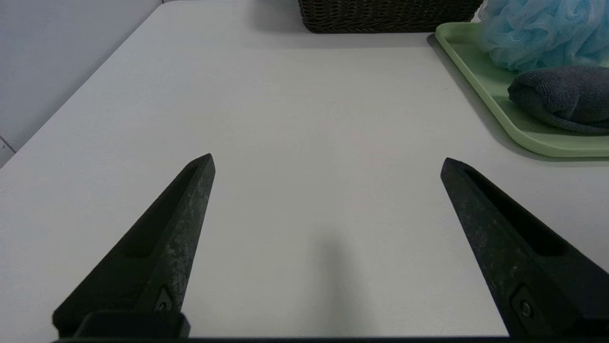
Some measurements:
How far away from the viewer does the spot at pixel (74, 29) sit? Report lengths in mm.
339

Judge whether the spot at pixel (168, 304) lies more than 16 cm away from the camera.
No

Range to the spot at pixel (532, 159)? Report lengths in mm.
244

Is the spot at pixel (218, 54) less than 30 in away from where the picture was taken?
Yes

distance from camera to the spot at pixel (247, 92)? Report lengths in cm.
32.4

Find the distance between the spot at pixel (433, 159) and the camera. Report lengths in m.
0.247

